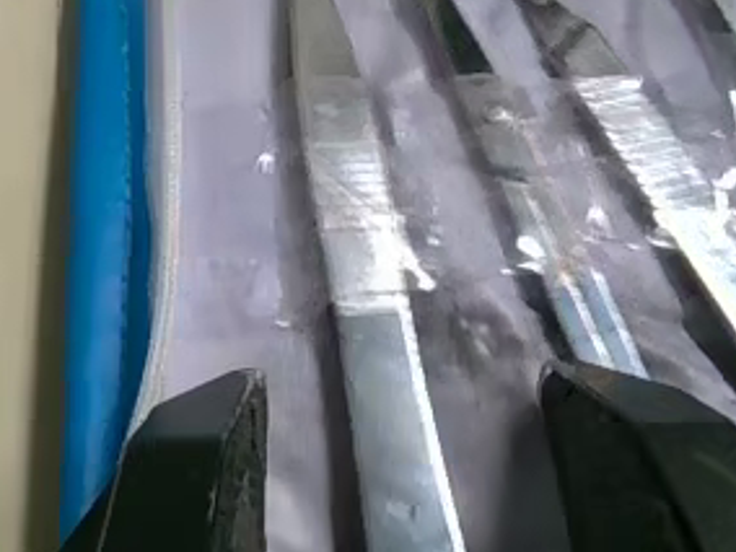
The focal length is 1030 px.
Input: For this image, is the camera closer to pixel (675, 439) or not, when compared with pixel (467, 491)?
(A) Yes
(B) No
Output: (A) Yes
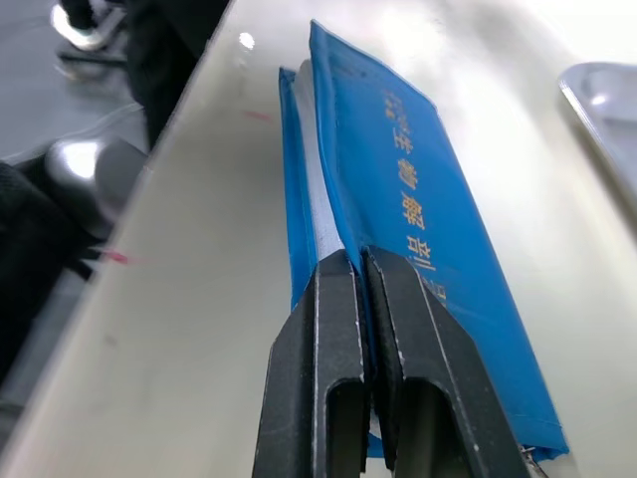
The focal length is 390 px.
Input: For this image, is the camera closer to pixel (174, 388) or not, when compared with pixel (484, 31)?
(A) No
(B) Yes
Output: (B) Yes
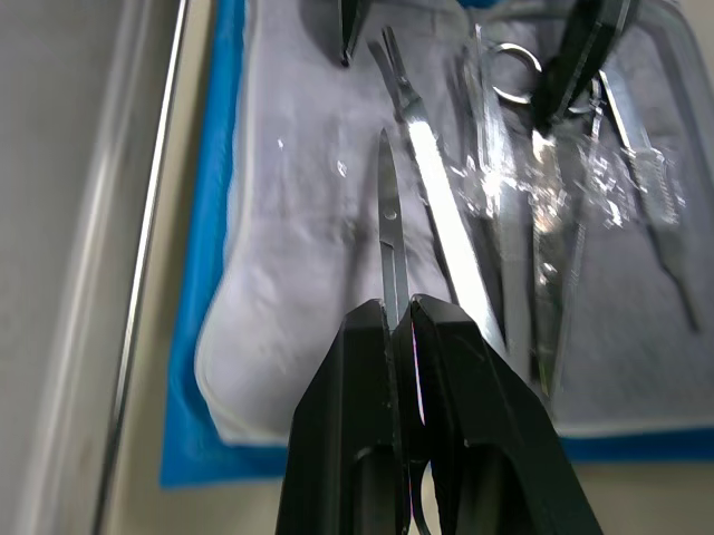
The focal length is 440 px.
Input: For this image, is the camera closer to pixel (454, 501) or not, when compared with pixel (307, 327)?
(A) Yes
(B) No
Output: (A) Yes
